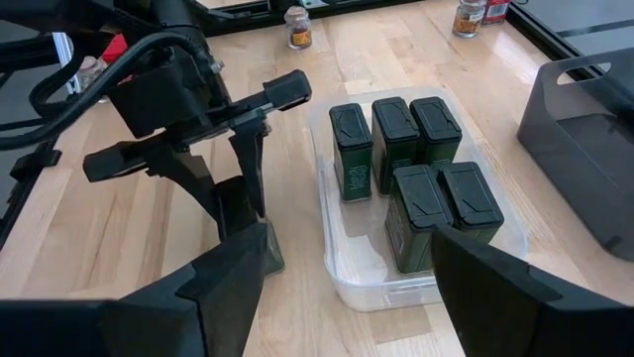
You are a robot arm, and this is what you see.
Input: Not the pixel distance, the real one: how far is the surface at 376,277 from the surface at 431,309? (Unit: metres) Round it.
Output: Approximately 0.05 meters.
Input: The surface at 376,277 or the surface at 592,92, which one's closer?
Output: The surface at 376,277.
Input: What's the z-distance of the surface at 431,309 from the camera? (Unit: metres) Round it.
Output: Approximately 0.27 meters.
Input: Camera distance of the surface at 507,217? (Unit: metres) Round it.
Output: Approximately 0.31 meters.
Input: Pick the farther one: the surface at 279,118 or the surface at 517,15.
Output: The surface at 517,15.
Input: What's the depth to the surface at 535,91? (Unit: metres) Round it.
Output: Approximately 0.33 meters.
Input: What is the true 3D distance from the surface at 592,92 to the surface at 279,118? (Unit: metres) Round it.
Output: Approximately 0.38 meters.
